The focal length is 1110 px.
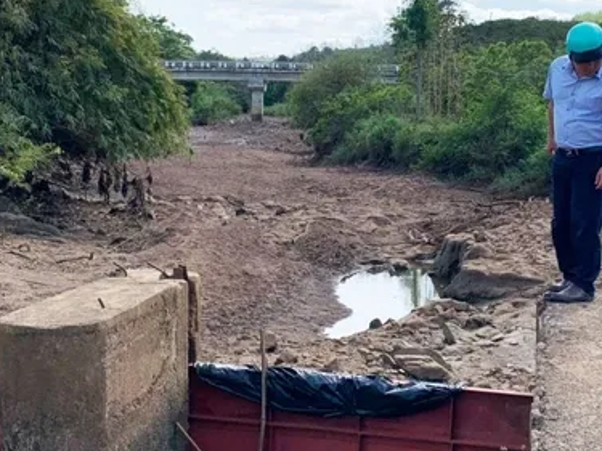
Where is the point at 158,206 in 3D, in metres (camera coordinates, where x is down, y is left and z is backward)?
(-0.40, 2.99, -23.62)

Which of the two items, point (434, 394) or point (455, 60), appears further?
point (455, 60)

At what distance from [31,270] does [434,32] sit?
24.5 m

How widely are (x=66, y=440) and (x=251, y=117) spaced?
65.6 meters

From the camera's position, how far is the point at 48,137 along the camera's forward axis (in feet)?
66.3

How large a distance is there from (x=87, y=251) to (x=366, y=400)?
451 inches

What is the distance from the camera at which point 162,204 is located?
78.9ft

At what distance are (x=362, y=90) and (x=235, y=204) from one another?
20.6m

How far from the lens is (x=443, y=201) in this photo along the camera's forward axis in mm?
27376

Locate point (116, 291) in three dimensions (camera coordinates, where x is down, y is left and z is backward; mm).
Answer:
(404, 1123, -6858)

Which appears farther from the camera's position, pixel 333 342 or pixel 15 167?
pixel 15 167

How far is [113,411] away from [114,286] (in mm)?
1078

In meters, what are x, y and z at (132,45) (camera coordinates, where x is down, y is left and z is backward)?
(-3.33, 3.12, -21.13)

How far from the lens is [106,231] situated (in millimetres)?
20179

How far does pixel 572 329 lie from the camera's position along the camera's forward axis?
21.1ft

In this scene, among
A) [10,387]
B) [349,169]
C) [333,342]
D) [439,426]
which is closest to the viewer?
[10,387]

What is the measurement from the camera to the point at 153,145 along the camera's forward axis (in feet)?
70.7

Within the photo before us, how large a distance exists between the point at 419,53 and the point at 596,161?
108ft

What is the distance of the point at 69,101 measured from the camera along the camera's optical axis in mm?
20025

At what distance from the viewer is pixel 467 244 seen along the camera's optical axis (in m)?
18.9

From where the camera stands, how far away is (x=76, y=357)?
594 cm

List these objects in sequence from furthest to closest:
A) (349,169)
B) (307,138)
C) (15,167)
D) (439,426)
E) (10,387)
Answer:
(307,138)
(349,169)
(15,167)
(439,426)
(10,387)

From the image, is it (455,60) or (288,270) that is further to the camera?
(455,60)
